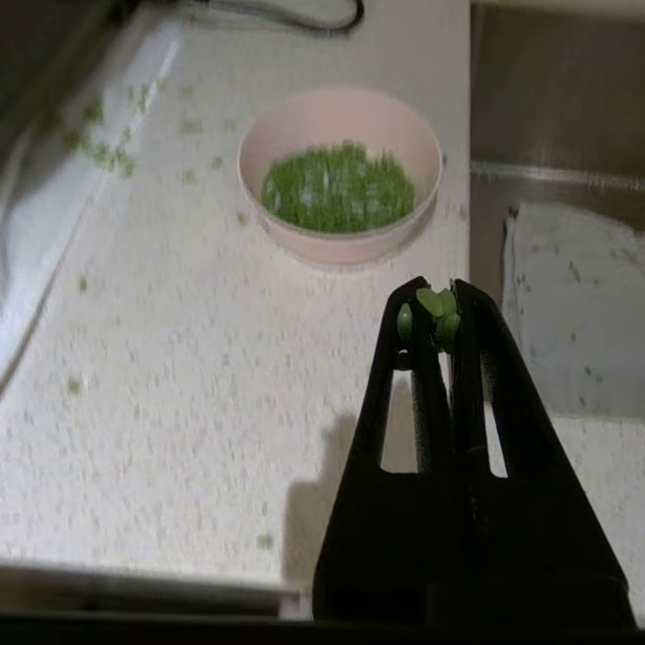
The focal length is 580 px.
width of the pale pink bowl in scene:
116 mm.
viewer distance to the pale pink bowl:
366 mm.
